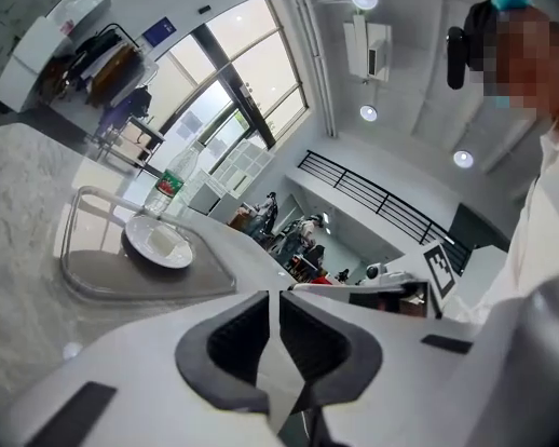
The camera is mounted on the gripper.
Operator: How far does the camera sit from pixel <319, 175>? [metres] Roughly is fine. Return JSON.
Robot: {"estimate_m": 5.3}
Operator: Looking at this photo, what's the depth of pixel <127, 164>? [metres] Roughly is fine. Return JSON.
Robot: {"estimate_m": 2.1}
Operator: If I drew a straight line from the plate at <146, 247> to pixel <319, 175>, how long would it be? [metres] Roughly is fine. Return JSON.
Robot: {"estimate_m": 5.5}
